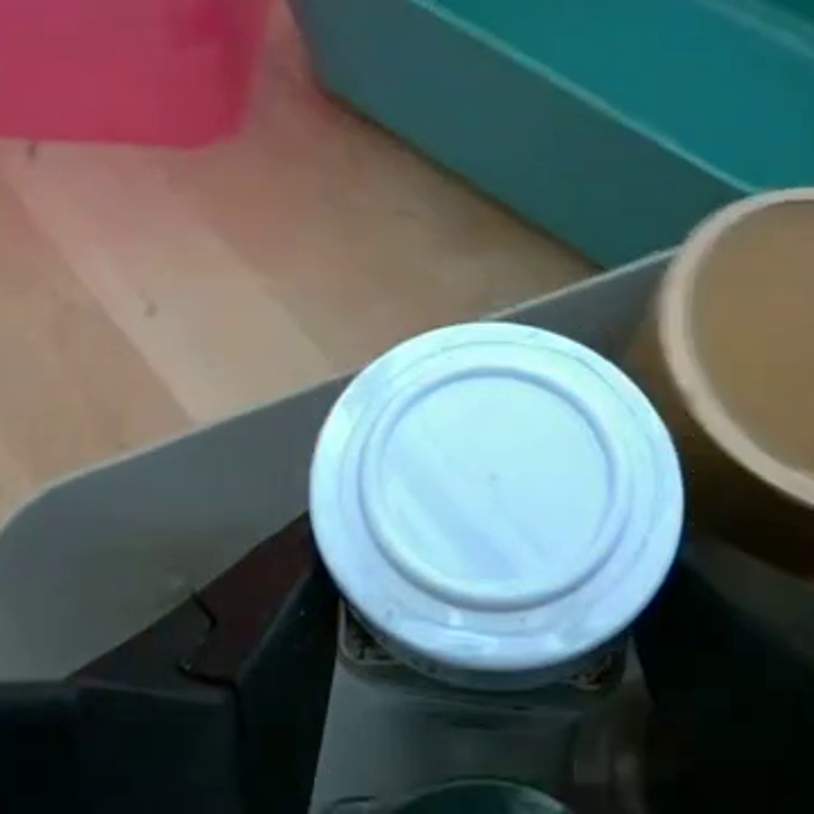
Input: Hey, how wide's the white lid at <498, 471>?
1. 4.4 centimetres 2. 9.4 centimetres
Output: 1.
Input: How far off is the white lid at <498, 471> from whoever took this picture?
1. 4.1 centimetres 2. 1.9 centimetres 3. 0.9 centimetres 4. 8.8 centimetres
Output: 4.
